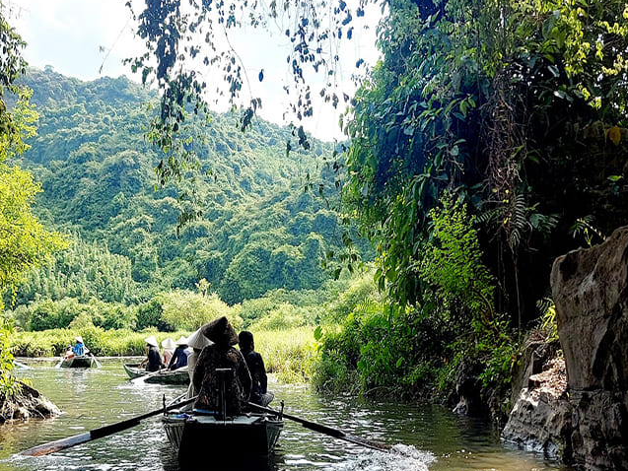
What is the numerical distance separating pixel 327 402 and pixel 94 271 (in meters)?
47.1

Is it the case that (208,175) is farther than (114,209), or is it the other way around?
(114,209)

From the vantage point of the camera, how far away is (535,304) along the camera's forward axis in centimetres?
1216

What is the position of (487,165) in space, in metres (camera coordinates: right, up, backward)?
(3.11, 1.28, -12.64)

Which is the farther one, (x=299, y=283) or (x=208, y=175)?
(x=299, y=283)

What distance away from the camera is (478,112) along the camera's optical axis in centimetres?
1283

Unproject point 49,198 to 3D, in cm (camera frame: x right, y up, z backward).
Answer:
(-2468, 345, -6080)

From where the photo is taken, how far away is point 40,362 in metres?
34.4

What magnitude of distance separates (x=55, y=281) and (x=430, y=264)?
2090 inches

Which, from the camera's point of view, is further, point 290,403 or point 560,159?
point 290,403

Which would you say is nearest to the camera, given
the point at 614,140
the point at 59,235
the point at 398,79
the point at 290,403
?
the point at 614,140

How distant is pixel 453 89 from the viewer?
11472mm

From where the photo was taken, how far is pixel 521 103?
1201cm

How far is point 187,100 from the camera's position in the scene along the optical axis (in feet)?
16.5

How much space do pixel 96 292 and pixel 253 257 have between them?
1430cm

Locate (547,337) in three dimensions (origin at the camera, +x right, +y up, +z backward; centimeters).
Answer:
(347, -153, -1062)

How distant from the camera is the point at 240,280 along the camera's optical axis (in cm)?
5894

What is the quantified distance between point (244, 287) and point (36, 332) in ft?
63.0

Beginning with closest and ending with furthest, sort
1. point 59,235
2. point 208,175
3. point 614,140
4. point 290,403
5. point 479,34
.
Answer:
point 208,175 → point 479,34 → point 614,140 → point 290,403 → point 59,235

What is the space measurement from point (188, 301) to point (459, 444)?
3911 cm

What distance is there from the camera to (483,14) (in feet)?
23.5

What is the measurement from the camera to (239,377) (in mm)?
9236

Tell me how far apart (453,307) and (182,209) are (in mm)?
9358
